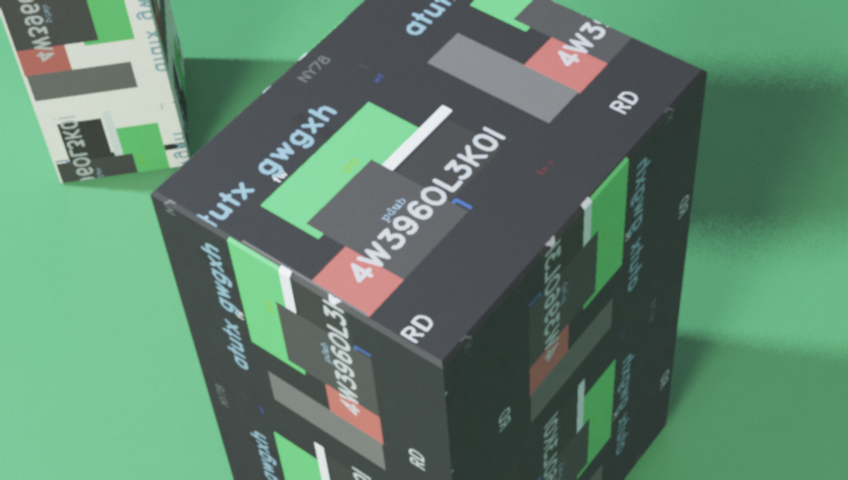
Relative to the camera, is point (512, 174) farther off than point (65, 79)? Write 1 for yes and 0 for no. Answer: 0
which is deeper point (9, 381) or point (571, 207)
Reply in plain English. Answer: That would be point (9, 381).
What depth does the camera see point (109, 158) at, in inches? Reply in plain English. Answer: It's 17.5 in away.
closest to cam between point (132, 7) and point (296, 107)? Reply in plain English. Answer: That would be point (296, 107).
